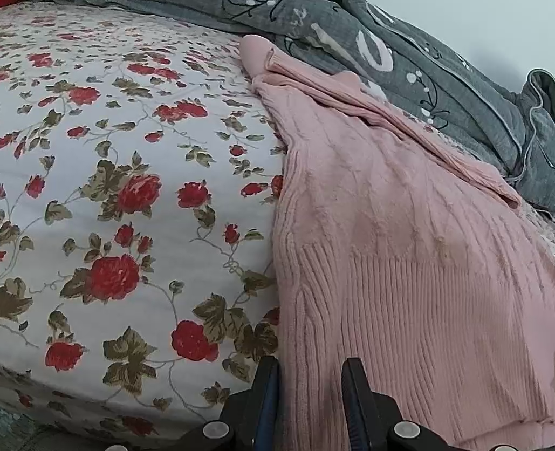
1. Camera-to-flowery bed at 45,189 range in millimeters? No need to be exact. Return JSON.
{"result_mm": 122}
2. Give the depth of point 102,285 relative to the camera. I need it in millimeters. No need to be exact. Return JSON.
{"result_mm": 112}
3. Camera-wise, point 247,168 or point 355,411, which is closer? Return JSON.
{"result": "point 355,411"}
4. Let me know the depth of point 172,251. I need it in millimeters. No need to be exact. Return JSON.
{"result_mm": 131}
